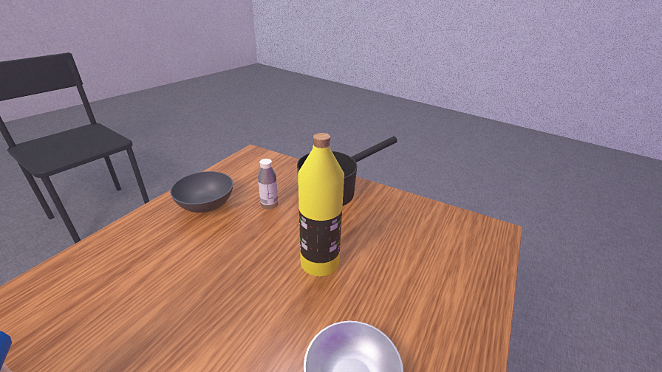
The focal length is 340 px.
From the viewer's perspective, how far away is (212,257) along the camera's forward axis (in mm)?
764

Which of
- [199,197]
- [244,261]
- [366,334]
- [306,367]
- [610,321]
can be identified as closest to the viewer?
[306,367]

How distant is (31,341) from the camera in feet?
1.92

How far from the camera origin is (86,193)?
84.75 inches

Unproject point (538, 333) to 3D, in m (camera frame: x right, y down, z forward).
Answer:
(0.872, 0.621, 1.406)

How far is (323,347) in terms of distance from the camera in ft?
1.87

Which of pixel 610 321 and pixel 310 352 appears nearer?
pixel 310 352

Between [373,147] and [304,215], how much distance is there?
1.445 ft

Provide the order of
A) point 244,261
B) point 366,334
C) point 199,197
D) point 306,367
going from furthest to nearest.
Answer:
point 199,197 → point 244,261 → point 366,334 → point 306,367

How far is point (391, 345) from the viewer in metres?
0.56

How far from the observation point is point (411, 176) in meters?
2.45

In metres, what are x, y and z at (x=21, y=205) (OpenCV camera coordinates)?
(-1.872, 0.119, 2.032)

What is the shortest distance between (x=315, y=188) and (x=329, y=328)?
0.24 meters

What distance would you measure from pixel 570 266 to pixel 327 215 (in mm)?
1699

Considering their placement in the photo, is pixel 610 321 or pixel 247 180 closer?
pixel 247 180

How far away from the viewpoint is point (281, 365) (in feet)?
1.85

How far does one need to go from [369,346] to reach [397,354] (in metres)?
0.06

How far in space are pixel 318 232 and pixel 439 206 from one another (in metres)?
0.45

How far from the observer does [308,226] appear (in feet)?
2.17

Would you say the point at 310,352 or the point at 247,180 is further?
the point at 247,180

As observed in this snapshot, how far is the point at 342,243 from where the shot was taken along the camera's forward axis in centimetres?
81.8

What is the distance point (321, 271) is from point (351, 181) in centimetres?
29.0

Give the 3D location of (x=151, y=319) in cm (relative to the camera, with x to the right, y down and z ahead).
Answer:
(-33.6, 25.0, 62.9)
